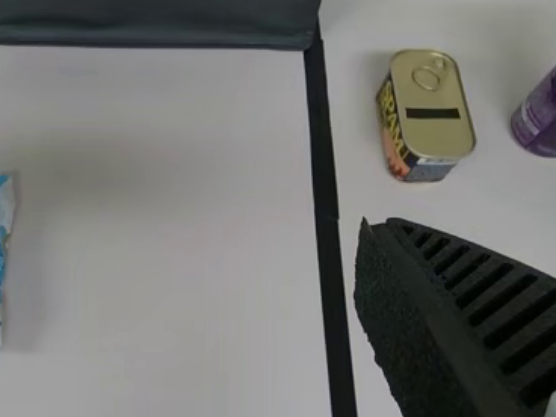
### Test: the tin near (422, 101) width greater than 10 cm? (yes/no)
no

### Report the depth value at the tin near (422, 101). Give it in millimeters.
about 469 mm

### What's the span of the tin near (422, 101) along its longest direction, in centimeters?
about 10.9 cm

